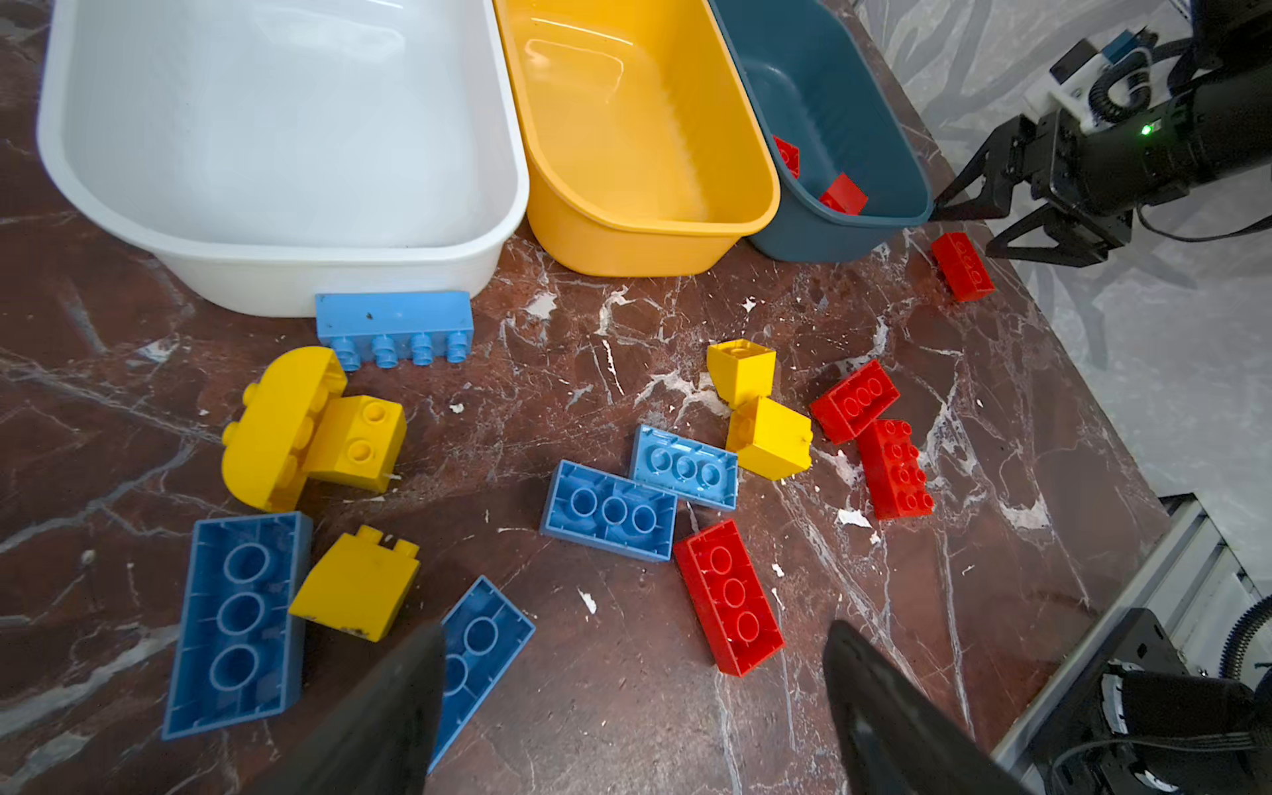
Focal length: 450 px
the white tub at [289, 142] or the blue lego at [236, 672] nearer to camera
blue lego
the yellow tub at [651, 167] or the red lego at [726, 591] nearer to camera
red lego
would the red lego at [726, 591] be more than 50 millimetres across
no
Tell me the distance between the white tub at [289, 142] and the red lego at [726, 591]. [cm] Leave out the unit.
33.0
